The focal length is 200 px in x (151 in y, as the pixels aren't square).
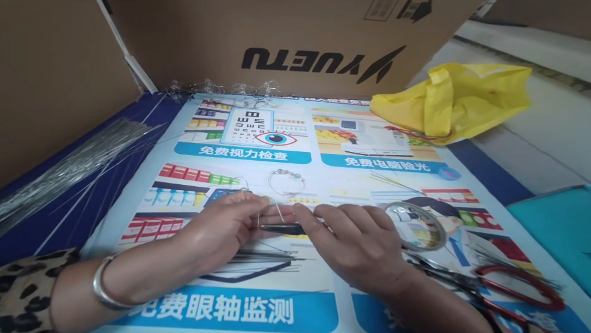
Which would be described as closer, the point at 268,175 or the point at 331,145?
the point at 268,175

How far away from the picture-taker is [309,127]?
1.484 ft

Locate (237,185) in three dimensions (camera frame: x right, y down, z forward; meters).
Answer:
(-0.092, 0.039, 0.306)

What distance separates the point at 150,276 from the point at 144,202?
14.7 cm

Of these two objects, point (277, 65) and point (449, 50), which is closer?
point (277, 65)

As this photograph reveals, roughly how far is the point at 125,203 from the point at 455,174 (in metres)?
0.56

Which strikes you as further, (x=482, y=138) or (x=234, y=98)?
(x=482, y=138)

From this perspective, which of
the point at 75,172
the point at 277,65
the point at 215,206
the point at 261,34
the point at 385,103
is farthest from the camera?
the point at 385,103

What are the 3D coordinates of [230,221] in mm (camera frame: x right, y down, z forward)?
(-63, 70, 188)

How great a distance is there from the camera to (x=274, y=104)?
493 millimetres

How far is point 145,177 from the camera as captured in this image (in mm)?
278

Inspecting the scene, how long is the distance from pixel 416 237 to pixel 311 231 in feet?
0.62

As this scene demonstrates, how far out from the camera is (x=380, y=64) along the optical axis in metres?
0.49

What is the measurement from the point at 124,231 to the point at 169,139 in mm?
212

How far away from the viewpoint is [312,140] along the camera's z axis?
419 millimetres

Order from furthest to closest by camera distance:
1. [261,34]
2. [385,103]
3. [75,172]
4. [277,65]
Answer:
[385,103]
[277,65]
[261,34]
[75,172]

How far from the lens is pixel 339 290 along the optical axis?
244mm

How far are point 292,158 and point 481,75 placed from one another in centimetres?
42.3

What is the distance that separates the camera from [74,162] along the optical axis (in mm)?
260

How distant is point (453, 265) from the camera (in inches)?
11.88

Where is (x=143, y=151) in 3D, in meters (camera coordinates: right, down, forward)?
(-0.264, -0.034, 0.309)

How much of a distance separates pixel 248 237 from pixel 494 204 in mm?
408

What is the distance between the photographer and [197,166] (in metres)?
0.31
